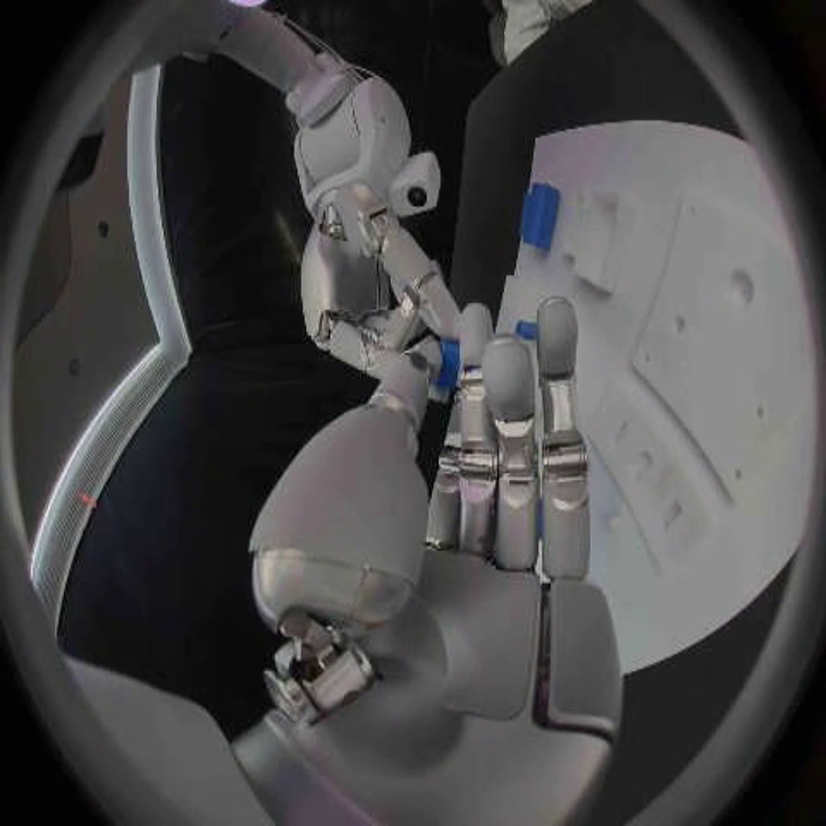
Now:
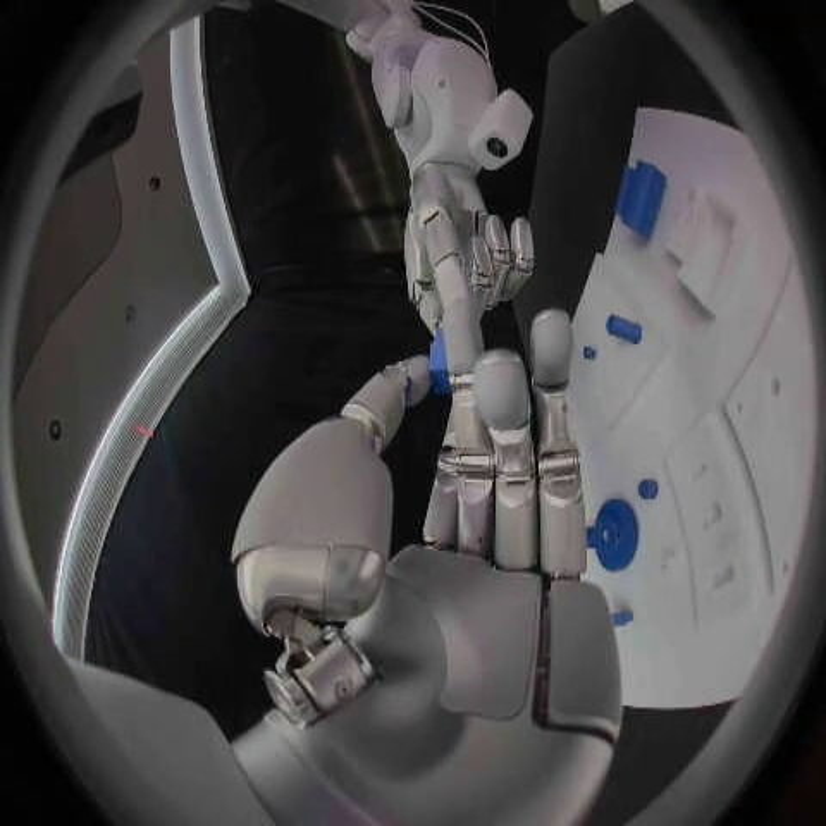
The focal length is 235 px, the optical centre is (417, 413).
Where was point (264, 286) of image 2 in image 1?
[204, 344]
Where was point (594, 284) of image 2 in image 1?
[507, 303]
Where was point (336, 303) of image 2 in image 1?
[276, 360]
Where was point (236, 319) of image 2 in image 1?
[178, 378]
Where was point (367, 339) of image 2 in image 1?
[308, 394]
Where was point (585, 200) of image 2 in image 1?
[497, 231]
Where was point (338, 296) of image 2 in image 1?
[278, 353]
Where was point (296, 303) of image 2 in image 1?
[237, 362]
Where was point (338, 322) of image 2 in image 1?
[278, 379]
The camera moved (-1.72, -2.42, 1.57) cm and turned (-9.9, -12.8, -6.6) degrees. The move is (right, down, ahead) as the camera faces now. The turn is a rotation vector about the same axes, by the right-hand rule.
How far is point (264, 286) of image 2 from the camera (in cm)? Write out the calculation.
Same point in image 1: (204, 344)
Lens distortion: too large to triangulate
Depth ≈ 125.3 cm
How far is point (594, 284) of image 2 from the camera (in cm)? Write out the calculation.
Same point in image 1: (507, 303)
Lens distortion: too large to triangulate
Depth ≈ 22.8 cm
